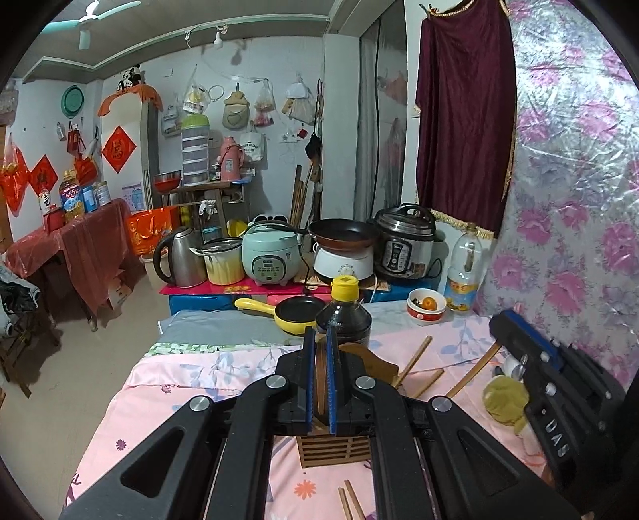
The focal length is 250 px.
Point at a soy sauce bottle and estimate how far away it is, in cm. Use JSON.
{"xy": [344, 313], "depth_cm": 30.3}
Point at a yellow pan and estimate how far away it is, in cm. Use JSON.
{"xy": [296, 313], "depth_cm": 66.1}
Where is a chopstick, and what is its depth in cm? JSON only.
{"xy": [427, 343], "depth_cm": 28.3}
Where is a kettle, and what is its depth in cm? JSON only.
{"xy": [187, 269], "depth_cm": 83.9}
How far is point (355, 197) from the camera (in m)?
2.17
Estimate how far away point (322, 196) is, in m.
2.15
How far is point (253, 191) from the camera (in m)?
2.18
